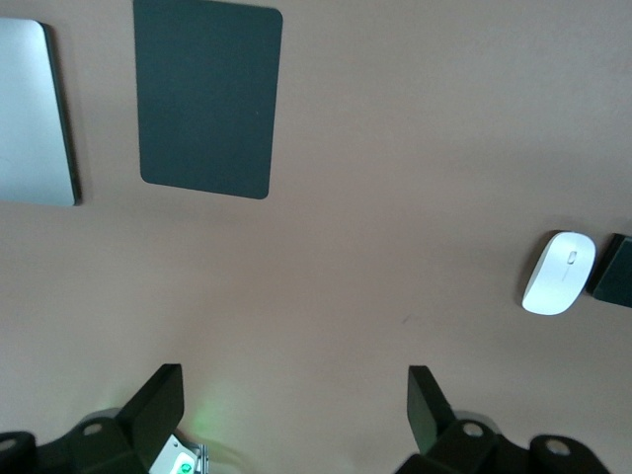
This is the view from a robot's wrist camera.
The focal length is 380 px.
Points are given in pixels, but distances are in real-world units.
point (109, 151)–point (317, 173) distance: 26.1 cm.
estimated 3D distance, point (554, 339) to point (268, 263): 39.9 cm.
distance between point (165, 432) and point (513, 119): 43.9 cm.
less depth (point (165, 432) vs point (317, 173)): Point (165, 432).
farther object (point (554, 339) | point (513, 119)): Point (554, 339).
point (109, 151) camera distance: 47.2 cm.
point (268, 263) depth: 50.9 cm.
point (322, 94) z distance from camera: 42.5 cm.
